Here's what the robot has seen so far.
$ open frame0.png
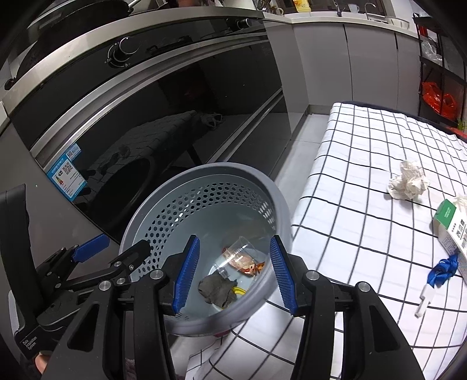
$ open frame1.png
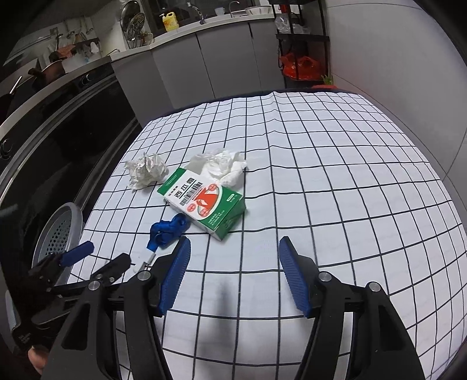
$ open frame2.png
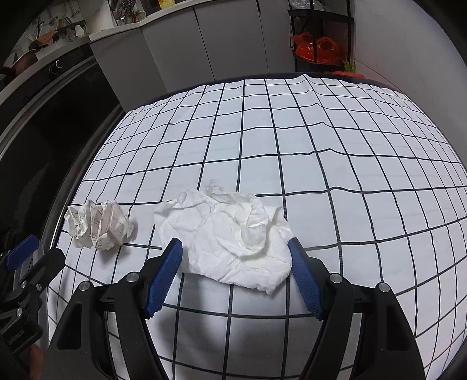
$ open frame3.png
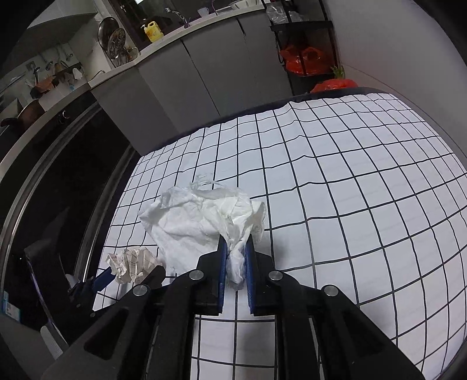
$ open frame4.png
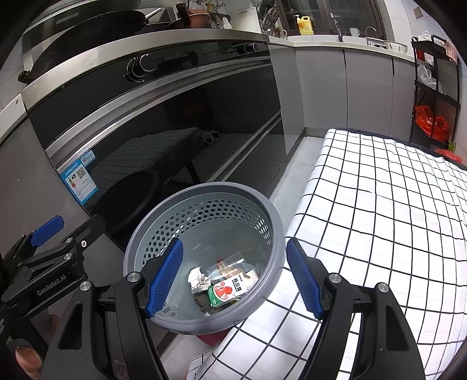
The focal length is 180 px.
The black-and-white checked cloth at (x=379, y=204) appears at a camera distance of 233mm.
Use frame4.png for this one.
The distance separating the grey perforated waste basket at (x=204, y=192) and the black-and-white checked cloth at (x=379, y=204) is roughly 332mm.
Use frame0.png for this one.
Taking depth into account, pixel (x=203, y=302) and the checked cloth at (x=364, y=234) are 377mm apart.
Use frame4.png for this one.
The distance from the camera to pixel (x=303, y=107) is 1180mm.
